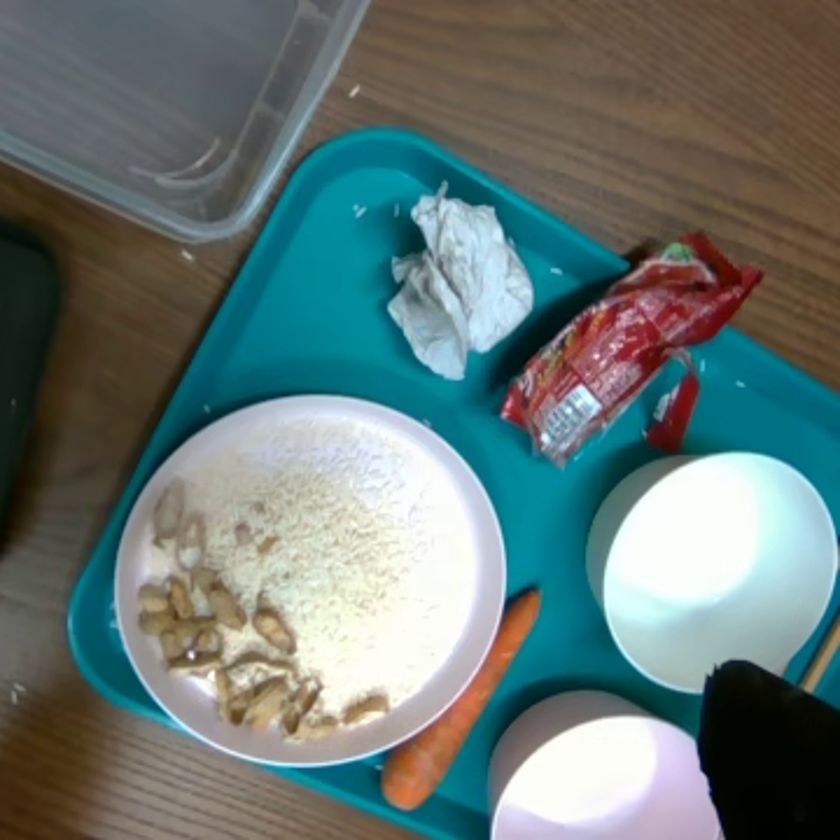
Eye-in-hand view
Question: If the red wrapper at x=670, y=304 were dragged vertically to the bottom of the photo, would the bottom-left quarter contain it?
a. yes b. no
Answer: b

Question: Would the left arm have the shorter reach to the white bowl at x=183, y=691, if arms stood at the photo's left and right edges?
a. no b. yes
Answer: b

Question: Which direction, right or left, is a sideways-moving arm going if it passes over the red wrapper at x=670, y=304 before the white tissue at x=463, y=304?
a. left b. right
Answer: a

Question: If the white bowl at x=183, y=691 were slid straight up to the top edge of the photo, would it still be in the right half?
a. no b. yes
Answer: a

